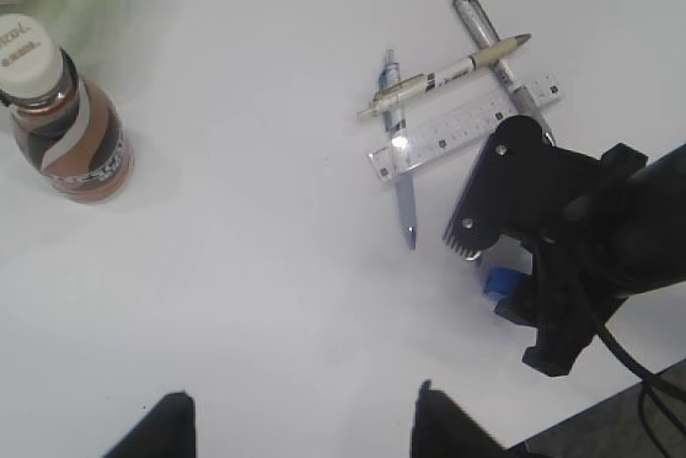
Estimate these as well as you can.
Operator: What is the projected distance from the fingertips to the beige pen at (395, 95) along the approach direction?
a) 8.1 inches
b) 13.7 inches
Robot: b
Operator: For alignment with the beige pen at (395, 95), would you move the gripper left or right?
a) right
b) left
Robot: a
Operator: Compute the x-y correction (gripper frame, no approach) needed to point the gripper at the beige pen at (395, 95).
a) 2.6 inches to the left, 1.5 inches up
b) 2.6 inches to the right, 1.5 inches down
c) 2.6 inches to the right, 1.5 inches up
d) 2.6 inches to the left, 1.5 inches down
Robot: c
